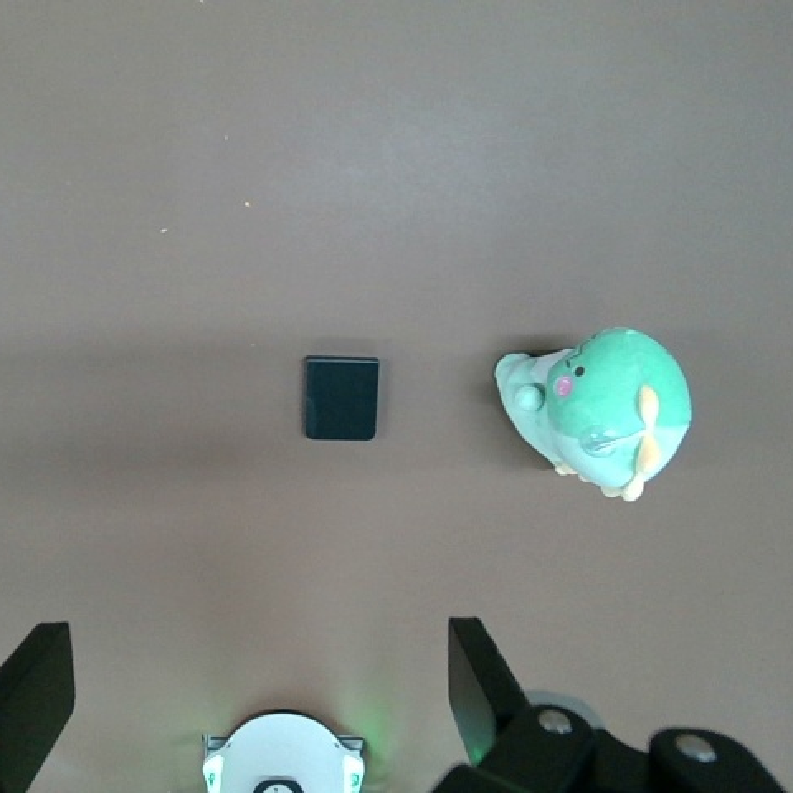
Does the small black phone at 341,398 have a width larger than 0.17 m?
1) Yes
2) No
2
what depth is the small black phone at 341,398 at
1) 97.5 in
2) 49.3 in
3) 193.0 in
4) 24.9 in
4
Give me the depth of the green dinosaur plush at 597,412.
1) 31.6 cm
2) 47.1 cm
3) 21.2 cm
2
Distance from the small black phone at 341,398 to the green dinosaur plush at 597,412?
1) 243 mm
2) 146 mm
1
